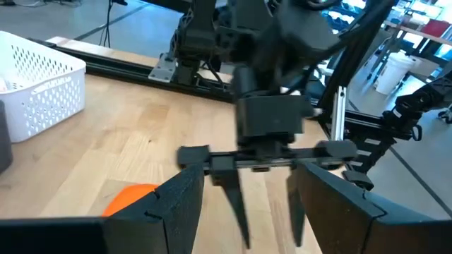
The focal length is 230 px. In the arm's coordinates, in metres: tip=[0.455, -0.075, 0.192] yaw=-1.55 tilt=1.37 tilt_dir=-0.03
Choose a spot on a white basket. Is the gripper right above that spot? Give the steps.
White basket: pixel (43, 96)
Where the gripper would land: below the picture
Error right in the picture ≈ -0.247 m
Error up in the picture ≈ 0.208 m
Picture right, in the arm's axes = (cos(yaw), sin(yaw)) = (cos(-1.55), sin(-1.55)) = (0.021, -1.000)
Picture up, in the arm's axes = (-sin(yaw), cos(yaw)) = (1.000, 0.021)
Move = error right × picture right + error up × picture up = -0.247 × (0.021, -1.000) + 0.208 × (1.000, 0.021) = (0.203, 0.251) m
Goal = tip + move = (0.455, -0.075) + (0.203, 0.251) = (0.658, 0.176) m
Length of the move = √(0.203² + 0.251²) = 0.323 m
Lined up (within 0.02 m)? 0.323 ≥ 0.02, so no
